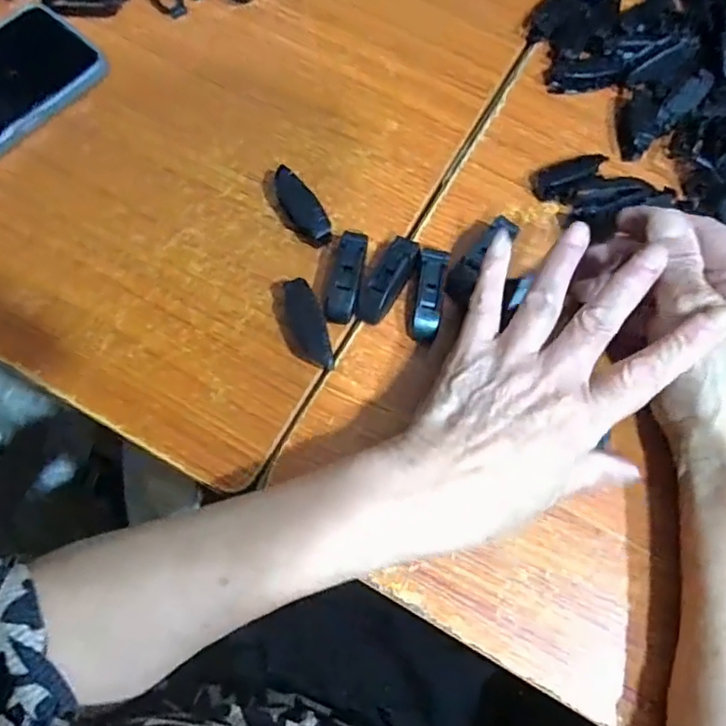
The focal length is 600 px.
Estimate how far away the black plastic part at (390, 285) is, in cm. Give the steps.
Edge pixels: (411, 240), (360, 320)
True span ≈ 5.5 cm
Apparent span = √((411 - 360)² + (320 - 240)²) = 95 px
Distance from the camera = focal length · true span / apparent span = 600 · 5.5 / 95 = 34.7 cm
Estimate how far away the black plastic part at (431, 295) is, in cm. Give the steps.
Edge pixels: (434, 249), (420, 342)
True span ≈ 5.5 cm
Apparent span = √((434 - 420)² + (342 - 249)²) = 94 px
Distance from the camera = focal length · true span / apparent span = 600 · 5.5 / 94 = 35.1 cm
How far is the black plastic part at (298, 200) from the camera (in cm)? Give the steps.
Edge pixels: (274, 171), (330, 240)
True span ≈ 5.5 cm
Apparent span = √((330 - 274)² + (240 - 171)²) = 89 px
Distance from the camera = focal length · true span / apparent span = 600 · 5.5 / 89 = 37.1 cm
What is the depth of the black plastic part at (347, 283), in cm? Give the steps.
Edge pixels: (353, 232), (332, 323)
True span ≈ 5.5 cm
Apparent span = √((353 - 332)² + (323 - 232)²) = 93 px
Distance from the camera = focal length · true span / apparent span = 600 · 5.5 / 93 = 35.5 cm
